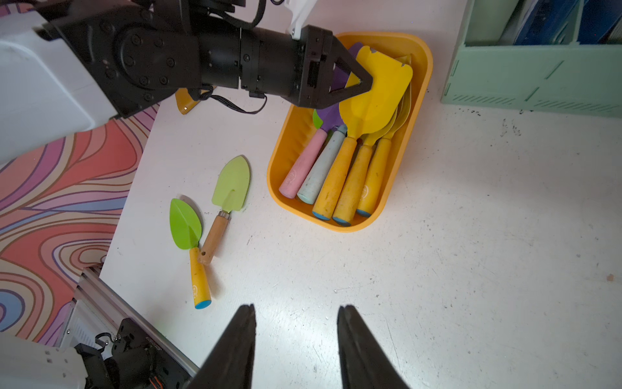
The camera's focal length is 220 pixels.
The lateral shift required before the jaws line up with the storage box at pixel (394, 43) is 0.120m right.
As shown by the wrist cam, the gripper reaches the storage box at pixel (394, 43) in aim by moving up.
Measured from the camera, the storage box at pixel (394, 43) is 0.284m away.
